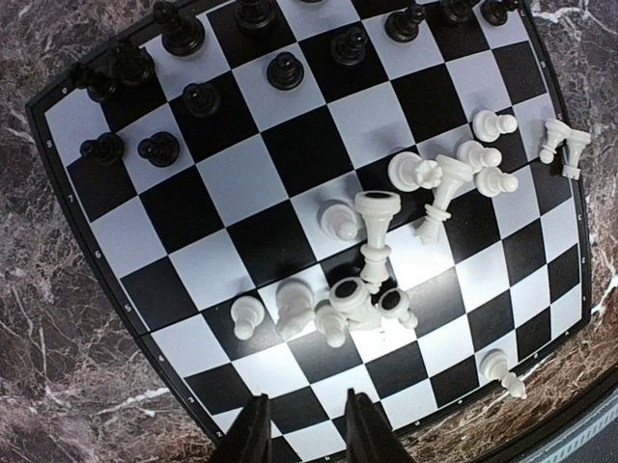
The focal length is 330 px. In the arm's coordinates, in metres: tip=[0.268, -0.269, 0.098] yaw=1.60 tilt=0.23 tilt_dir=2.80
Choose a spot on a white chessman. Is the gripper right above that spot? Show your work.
White chessman: pixel (426, 171)
Spot straight below the gripper: (296, 325)
Gap right in the picture: about 0.049 m
Gap up in the picture: about 0.070 m
Picture right, in the arm's axes = (cos(yaw), sin(yaw)) = (cos(1.60), sin(1.60)) = (-0.029, 1.000)
Picture up, in the arm's axes = (-sin(yaw), cos(yaw)) = (-1.000, -0.029)
Move = gap right * picture right + gap up * picture up = 0.049 * (-0.029, 1.000) + 0.070 * (-1.000, -0.029) = (-0.071, 0.047) m
New position = tip + move = (0.268, -0.269) + (-0.071, 0.047) = (0.197, -0.222) m
Length of the move = sqrt((-0.071)^2 + 0.047^2) = 0.085 m
Lined up (within 0.02 m)? 0.085 >= 0.02, so no
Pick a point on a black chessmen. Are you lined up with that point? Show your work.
Black chessmen: pixel (183, 34)
Spot straight below the gripper: (296, 325)
Gap right in the picture: about -0.045 m
Gap up in the picture: about 0.129 m
Picture right, in the arm's axes = (cos(yaw), sin(yaw)) = (cos(1.60), sin(1.60)) = (-0.029, 1.000)
Picture up, in the arm's axes = (-sin(yaw), cos(yaw)) = (-1.000, -0.029)
Move = gap right * picture right + gap up * picture up = -0.045 * (-0.029, 1.000) + 0.129 * (-1.000, -0.029) = (-0.128, -0.049) m
New position = tip + move = (0.268, -0.269) + (-0.128, -0.049) = (0.140, -0.318) m
Length of the move = sqrt((-0.128)^2 + (-0.049)^2) = 0.137 m
Lined up (within 0.02 m)? 0.137 >= 0.02, so no
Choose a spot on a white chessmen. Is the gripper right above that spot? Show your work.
White chessmen: pixel (490, 125)
Spot straight below the gripper: (296, 325)
Gap right in the picture: about 0.093 m
Gap up in the picture: about 0.092 m
Picture right, in the arm's axes = (cos(yaw), sin(yaw)) = (cos(1.60), sin(1.60)) = (-0.029, 1.000)
Picture up, in the arm's axes = (-sin(yaw), cos(yaw)) = (-1.000, -0.029)
Move = gap right * picture right + gap up * picture up = 0.093 * (-0.029, 1.000) + 0.092 * (-1.000, -0.029) = (-0.095, 0.090) m
New position = tip + move = (0.268, -0.269) + (-0.095, 0.090) = (0.173, -0.179) m
Length of the move = sqrt((-0.095)^2 + 0.090^2) = 0.131 m
Lined up (within 0.02 m)? 0.131 >= 0.02, so no
